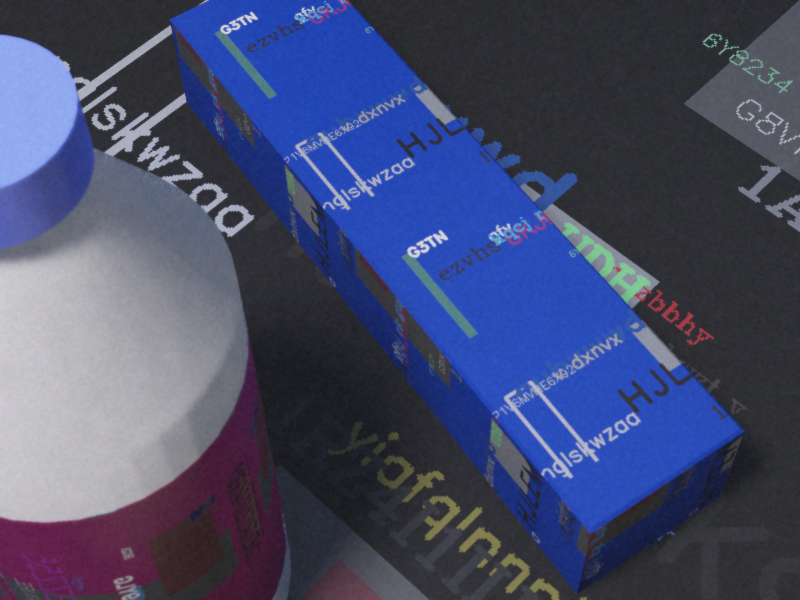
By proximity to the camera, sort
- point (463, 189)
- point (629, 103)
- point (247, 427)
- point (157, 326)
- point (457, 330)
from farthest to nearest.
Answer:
point (629, 103), point (463, 189), point (457, 330), point (247, 427), point (157, 326)

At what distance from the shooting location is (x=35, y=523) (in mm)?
250

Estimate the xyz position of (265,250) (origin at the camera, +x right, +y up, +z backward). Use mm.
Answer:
(-37, 14, -403)

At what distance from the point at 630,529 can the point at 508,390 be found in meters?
0.042

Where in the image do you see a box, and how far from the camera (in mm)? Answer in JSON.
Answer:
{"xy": [460, 279], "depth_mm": 353}

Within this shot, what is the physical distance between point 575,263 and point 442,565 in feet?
0.259

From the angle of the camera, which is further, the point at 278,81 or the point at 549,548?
the point at 278,81

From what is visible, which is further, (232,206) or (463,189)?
(232,206)

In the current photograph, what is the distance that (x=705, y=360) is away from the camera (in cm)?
38.1

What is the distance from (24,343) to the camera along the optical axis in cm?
22.5

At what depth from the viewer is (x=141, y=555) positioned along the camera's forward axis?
26.8 centimetres

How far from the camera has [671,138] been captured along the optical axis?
0.422 m

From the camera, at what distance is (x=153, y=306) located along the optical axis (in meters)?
0.235

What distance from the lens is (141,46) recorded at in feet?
1.457

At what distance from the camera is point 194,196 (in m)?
0.413

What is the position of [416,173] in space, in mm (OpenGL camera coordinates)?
(4, 32, -371)

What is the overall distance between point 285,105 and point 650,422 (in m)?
0.127

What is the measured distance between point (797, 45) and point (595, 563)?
0.186 metres
